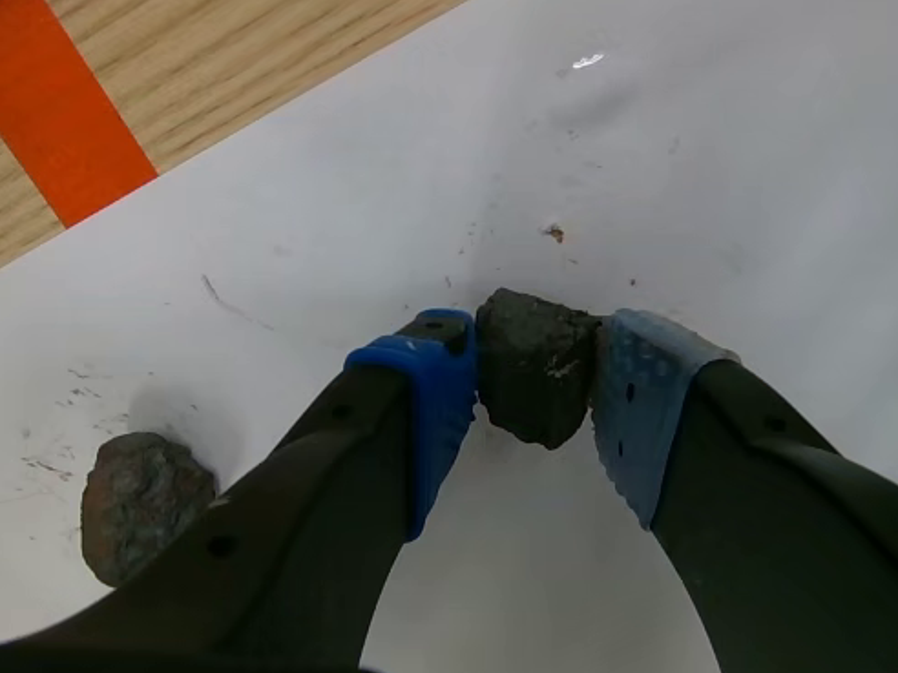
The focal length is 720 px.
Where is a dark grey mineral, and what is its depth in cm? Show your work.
Position in the image: (537, 363)
Opposite edges: (513, 435), (546, 302)
Size in pixels = sqrt((546 - 513)^2 + (435 - 302)^2) = 137 px
Real size: about 2.6 cm
Depth = focal length * real size / size in pixels = 720 * 2.6 / 137 = 13.7 cm
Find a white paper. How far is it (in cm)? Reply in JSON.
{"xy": [741, 155], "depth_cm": 11.4}
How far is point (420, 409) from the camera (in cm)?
11.4
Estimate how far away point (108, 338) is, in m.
0.130
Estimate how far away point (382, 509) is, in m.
0.109
